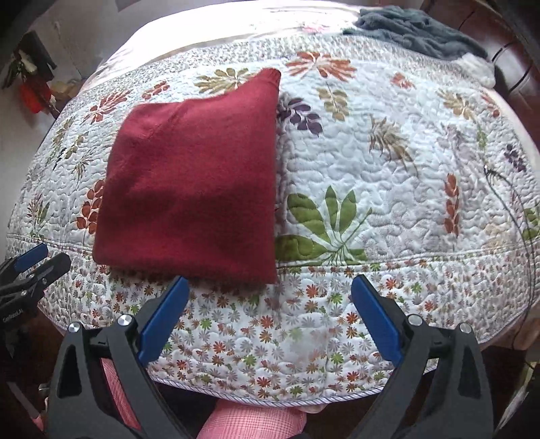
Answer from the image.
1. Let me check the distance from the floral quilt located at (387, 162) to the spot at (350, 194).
2.7 in
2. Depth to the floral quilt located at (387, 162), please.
7.9 in
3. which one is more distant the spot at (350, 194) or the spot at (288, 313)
the spot at (350, 194)
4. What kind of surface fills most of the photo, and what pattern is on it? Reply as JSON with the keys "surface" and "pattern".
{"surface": "quilted bedspread", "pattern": "leaves and flowers"}
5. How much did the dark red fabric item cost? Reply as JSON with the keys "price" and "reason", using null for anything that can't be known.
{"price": null, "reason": "The photo can't show what the fabric item cost."}
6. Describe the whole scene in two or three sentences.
A dark red piece of fabric lies flat on a pale quilt printed with leaves and small flowers. Two black grippers with blue pads reach in from the lower part of the view, with some pink checked fabric below them. A crumpled blue-grey cloth lies at the far edge of the bed.
